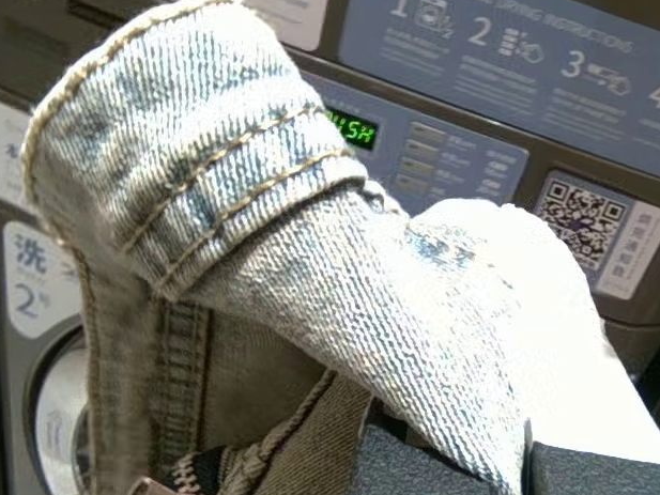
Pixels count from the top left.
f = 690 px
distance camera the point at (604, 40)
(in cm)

45.4 centimetres

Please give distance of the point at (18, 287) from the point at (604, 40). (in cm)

63.2 centimetres

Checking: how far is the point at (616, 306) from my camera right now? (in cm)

54.9 centimetres

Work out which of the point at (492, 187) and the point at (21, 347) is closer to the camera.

The point at (492, 187)

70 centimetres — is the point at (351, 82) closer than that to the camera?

Yes

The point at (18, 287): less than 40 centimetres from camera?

No

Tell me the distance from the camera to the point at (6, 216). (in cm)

74.2 centimetres

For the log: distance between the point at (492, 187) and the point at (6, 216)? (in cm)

48.9 centimetres

